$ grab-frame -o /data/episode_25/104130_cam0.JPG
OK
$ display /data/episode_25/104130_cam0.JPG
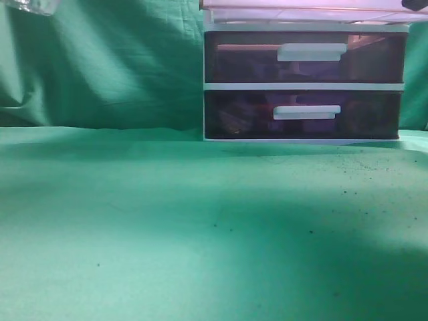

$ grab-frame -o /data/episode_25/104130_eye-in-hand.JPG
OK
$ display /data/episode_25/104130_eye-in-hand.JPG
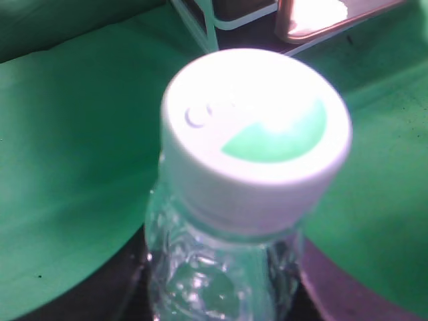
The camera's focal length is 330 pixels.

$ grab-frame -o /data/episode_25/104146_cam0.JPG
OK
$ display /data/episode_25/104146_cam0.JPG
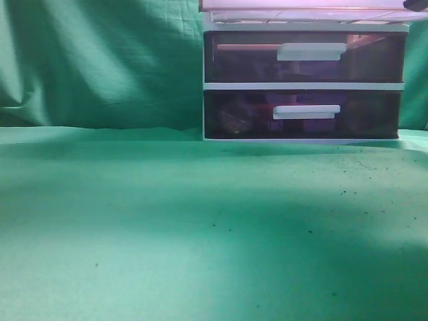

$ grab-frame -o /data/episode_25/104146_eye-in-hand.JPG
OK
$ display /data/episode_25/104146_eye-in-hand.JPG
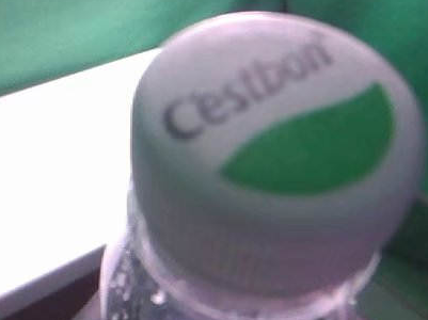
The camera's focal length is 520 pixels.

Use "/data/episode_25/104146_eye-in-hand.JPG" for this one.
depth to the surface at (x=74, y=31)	586 mm.
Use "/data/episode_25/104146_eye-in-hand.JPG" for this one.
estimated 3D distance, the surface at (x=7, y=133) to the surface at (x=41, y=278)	206 mm.
